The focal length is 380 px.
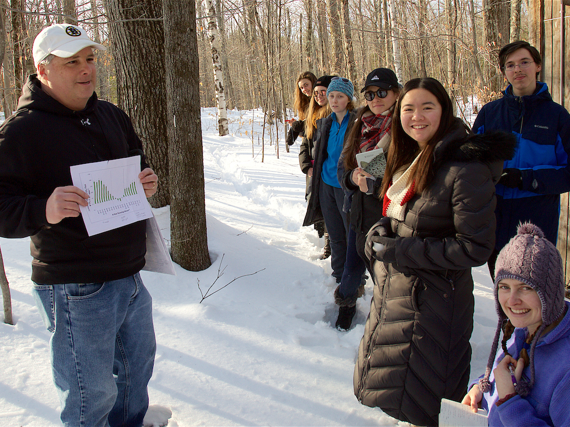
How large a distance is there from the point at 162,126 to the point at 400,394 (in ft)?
12.1

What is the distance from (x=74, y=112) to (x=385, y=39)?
8.28m

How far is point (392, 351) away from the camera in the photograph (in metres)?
2.04

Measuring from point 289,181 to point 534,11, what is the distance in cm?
531

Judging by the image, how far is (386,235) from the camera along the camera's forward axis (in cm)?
216

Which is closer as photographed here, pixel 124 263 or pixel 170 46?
pixel 124 263

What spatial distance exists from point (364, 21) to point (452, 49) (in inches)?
159

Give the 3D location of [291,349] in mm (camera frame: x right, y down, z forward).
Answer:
(51, 1019, 2839)

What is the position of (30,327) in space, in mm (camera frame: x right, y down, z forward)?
(-1981, 891, 2907)

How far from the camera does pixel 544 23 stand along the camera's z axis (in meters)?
3.84

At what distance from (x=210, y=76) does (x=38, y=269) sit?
3138 centimetres

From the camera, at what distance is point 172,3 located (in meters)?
3.35

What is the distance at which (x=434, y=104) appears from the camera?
197 cm

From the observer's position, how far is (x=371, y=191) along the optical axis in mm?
2738

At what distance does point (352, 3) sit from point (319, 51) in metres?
2.60

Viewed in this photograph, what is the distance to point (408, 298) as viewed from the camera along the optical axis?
6.58 feet

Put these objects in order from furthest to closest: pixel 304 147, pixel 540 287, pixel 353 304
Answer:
pixel 304 147, pixel 353 304, pixel 540 287

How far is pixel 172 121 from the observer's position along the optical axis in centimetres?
356

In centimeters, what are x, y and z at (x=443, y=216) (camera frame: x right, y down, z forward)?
(79, 2, 191)

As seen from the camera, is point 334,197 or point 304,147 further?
point 304,147

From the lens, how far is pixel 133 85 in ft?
13.7

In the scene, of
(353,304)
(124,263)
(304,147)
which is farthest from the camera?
(304,147)

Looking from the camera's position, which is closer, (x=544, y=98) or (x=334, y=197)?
(x=544, y=98)
